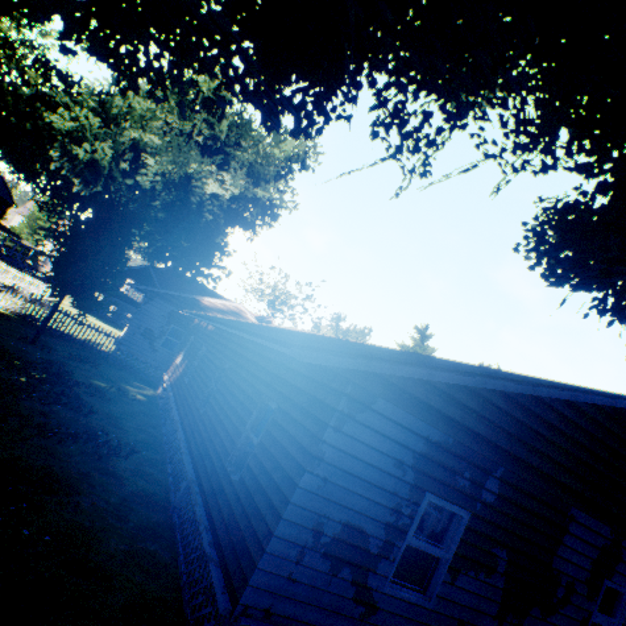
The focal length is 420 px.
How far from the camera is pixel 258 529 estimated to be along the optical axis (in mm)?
6146

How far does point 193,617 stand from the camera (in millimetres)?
6628

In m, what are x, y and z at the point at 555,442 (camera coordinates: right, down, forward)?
(4.47, 2.38, 7.66)

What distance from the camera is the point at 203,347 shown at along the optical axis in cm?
1800

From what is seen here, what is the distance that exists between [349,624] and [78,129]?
132 feet

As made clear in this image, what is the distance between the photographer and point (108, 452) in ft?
38.1

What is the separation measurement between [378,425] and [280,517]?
1.89 meters

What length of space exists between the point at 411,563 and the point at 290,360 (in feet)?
27.1

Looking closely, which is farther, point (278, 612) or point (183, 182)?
point (183, 182)

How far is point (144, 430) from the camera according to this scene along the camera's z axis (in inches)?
605

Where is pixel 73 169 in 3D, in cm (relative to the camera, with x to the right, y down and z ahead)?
(-2018, -1210, 3605)

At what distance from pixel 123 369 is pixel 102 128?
2551 cm

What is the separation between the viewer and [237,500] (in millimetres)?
7264

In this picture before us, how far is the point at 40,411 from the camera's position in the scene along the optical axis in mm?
12054

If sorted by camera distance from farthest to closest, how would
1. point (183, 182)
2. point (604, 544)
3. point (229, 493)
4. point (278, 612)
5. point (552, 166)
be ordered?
point (183, 182), point (552, 166), point (604, 544), point (229, 493), point (278, 612)

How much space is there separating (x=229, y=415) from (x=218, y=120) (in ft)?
125

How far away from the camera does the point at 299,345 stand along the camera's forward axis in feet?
16.9

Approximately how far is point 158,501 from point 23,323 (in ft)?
56.5

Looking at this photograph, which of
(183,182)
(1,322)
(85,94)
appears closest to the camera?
(1,322)

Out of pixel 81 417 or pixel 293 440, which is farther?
pixel 81 417

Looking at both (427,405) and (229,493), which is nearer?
(427,405)

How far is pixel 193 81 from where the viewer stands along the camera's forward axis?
24.1 feet

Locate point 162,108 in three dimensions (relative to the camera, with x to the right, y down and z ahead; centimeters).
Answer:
(-1417, -1932, 4024)
